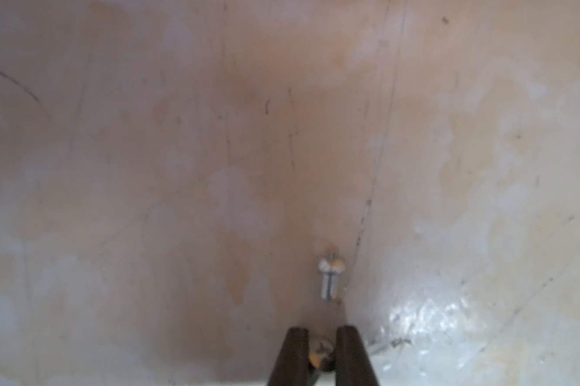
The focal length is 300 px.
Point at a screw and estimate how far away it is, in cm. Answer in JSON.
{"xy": [330, 266], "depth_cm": 9.5}
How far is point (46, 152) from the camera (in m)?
0.09
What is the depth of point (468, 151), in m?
0.09
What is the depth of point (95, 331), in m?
0.10
